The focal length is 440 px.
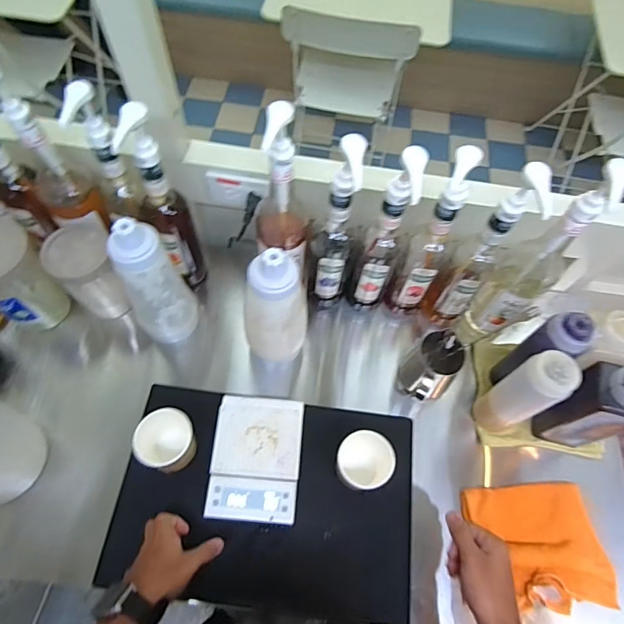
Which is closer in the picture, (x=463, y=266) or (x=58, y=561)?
(x=463, y=266)

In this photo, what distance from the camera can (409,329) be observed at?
934 mm

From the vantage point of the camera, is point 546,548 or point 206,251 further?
point 206,251

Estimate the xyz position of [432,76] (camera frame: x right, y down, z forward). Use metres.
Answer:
(0.618, -1.208, 2.247)

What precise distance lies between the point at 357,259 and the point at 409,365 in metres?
0.204

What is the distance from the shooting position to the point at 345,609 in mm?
634

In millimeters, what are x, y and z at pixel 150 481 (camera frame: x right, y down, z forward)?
(-245, 258, 665)

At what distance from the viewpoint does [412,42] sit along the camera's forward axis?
133.4 cm

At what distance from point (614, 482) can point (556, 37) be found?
79.26 inches

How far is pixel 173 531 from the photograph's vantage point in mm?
585

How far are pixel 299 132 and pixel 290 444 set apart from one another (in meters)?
1.607

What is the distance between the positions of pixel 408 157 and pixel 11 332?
79.2 centimetres

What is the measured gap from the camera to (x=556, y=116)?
1.965 meters

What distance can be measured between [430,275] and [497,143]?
1997 mm

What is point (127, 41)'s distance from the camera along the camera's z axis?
527 millimetres

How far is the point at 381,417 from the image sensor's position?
2.420 feet

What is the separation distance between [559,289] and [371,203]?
47.0 cm

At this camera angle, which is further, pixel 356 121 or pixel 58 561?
pixel 356 121

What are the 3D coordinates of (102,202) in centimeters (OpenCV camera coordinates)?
(-33.0, -17.3, 69.2)

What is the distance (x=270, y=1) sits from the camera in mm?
1481

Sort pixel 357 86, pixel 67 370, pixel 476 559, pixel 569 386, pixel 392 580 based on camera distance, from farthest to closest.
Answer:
1. pixel 357 86
2. pixel 67 370
3. pixel 392 580
4. pixel 569 386
5. pixel 476 559

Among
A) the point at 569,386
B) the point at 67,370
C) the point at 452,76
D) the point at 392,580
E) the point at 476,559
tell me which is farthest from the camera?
the point at 452,76

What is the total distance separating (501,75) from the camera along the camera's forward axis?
2180 mm
